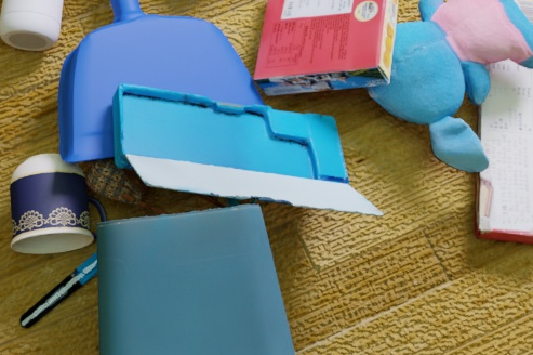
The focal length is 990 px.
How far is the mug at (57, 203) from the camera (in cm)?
104.6
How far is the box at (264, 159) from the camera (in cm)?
97.7
